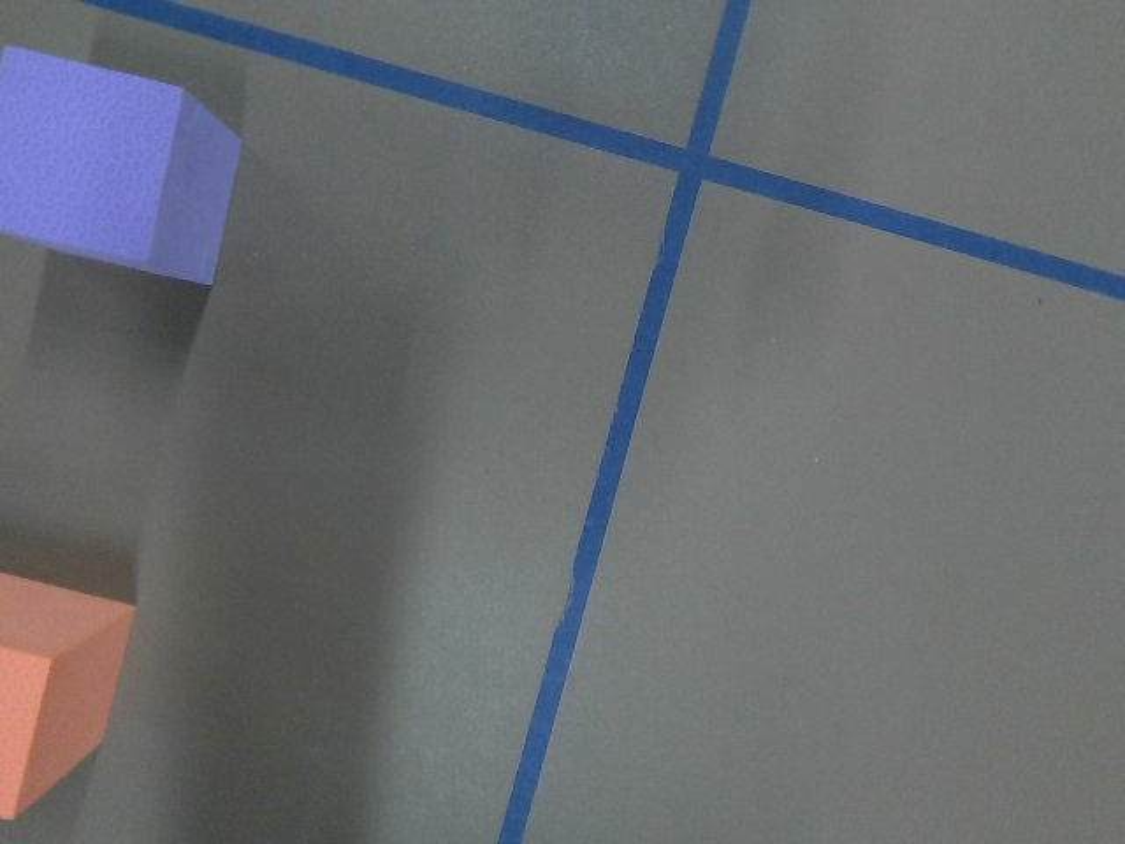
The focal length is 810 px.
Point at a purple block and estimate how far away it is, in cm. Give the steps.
Location: (118, 167)
Opposite edges: (87, 255), (128, 75)
Size in pixels = √((128 - 87)² + (255 - 75)²) = 185 px
Real size ≈ 6.2 cm
Depth = focal length × real size / size in pixels = 810 × 6.2 / 185 = 27.1 cm
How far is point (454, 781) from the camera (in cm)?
35.2
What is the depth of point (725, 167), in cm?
34.4
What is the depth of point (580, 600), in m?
0.35
